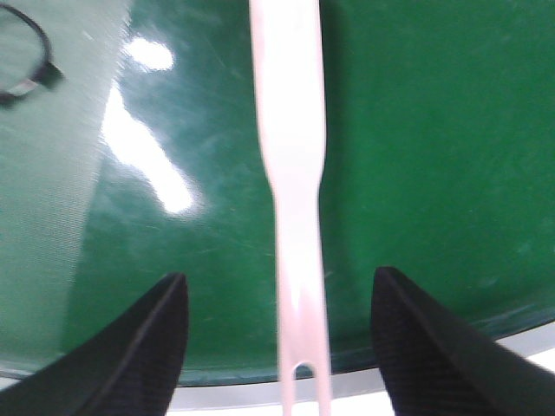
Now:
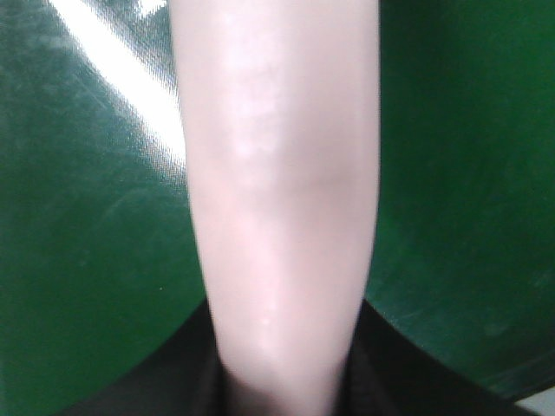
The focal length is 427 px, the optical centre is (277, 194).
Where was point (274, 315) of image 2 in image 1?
moved
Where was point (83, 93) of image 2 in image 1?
[209, 51]
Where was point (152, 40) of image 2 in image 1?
hidden
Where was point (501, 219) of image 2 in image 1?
[498, 196]
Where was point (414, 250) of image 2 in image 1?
[434, 210]
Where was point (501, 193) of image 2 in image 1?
[500, 177]
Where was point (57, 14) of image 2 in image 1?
out of view
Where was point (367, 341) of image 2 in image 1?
on the gripper
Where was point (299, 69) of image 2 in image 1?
out of view
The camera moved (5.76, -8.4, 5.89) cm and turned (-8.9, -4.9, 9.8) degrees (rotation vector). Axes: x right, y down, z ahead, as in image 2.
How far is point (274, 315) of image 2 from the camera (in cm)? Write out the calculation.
Same point in image 1: it moved, so can't triangulate
Estimated depth ~ 7.4 cm
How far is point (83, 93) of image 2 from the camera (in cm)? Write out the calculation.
Same point in image 1: (209, 51)
Lens distortion: small
Without the rotation = (209, 51) rotated by (8.9, 4.9, -9.8) degrees = (212, -13)
Shift in x = 212 - 83 = 129 px
Pixels from centre = 212 - 277 = -65 px
Depth = (focal length * move right - pixels from centre * move ahead) / shift = (427 * 5.76 - (-65) * 5.89) / 129 = (2459.52 - (-382.85)) / 129 = 2842.37 / 129 = 22.0 cm
